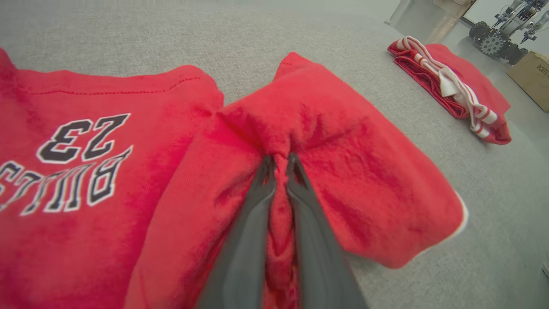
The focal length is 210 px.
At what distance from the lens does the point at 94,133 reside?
106 millimetres

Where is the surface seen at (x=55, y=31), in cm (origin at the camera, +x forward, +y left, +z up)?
(14.3, 16.2, 8.9)

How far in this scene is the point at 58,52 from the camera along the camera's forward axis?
133 mm

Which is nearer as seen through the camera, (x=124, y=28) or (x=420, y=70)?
(x=124, y=28)

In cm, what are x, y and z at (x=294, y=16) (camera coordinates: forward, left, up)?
(27.6, -2.7, 18.1)

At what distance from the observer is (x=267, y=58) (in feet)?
0.649

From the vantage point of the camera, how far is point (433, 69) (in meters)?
0.249

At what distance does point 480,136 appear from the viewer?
9.01 inches

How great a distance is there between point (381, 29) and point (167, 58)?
359 millimetres

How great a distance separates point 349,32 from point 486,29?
120.43 inches

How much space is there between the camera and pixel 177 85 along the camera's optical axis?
140mm

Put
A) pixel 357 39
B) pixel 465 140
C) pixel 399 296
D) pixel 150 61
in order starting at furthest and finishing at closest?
1. pixel 357 39
2. pixel 465 140
3. pixel 150 61
4. pixel 399 296

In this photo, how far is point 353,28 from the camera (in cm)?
31.5

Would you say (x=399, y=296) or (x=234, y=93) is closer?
(x=399, y=296)

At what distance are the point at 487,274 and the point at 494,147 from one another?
16.7 centimetres

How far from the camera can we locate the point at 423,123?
21.5 centimetres

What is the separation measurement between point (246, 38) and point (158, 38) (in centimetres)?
8.1

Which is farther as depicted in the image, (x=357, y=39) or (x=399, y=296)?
(x=357, y=39)

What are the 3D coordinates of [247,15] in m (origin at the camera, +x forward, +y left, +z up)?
(0.242, 0.032, 0.160)

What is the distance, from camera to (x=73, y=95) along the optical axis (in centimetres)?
11.6

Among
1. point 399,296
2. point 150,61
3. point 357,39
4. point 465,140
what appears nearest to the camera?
point 399,296

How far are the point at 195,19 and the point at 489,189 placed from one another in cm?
32.4

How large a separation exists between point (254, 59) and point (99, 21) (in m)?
0.129
